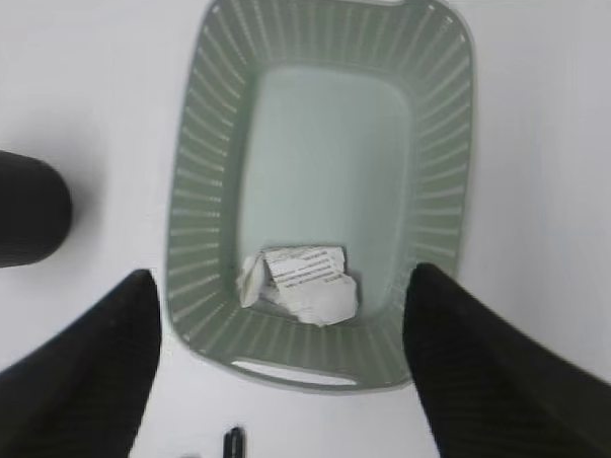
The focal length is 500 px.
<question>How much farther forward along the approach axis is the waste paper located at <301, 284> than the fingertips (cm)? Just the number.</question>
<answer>17.6</answer>
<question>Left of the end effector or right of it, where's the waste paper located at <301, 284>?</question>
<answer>right</answer>
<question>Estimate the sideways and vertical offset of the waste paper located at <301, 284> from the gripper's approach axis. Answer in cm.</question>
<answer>1.4 right / 11.3 down</answer>
